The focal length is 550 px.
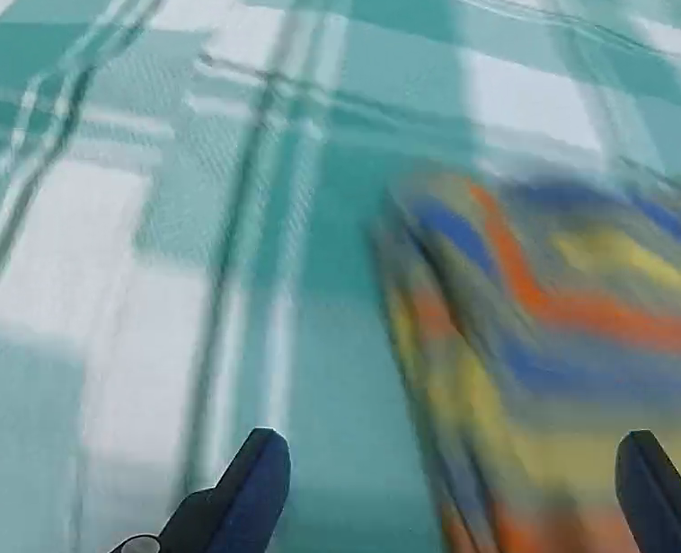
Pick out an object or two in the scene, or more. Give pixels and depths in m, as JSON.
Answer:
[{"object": "folded striped garment", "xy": [599, 380], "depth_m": 0.162}]

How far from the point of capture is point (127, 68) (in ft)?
0.681

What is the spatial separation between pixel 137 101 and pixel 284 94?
0.059 metres

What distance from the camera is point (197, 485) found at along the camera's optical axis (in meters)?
0.127

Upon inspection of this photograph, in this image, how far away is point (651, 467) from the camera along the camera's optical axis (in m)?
0.083

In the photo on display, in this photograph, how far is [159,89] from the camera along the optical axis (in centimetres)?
20.3

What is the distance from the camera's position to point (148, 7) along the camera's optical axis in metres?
0.240

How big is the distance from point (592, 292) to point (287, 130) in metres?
0.126

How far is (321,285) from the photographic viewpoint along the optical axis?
0.167 metres

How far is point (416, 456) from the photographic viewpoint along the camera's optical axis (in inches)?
5.58

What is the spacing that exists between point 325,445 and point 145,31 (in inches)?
7.76

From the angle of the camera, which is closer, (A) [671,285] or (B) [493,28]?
(A) [671,285]

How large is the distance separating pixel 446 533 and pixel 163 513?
0.071 m

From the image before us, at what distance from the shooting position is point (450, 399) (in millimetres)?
150

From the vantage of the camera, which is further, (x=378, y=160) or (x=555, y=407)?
(x=378, y=160)

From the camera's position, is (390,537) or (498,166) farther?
(498,166)

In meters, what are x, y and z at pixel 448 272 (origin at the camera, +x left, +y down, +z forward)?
(-0.034, -0.001, 0.173)

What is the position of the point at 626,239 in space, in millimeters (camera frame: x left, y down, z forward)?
(-113, -16, 199)
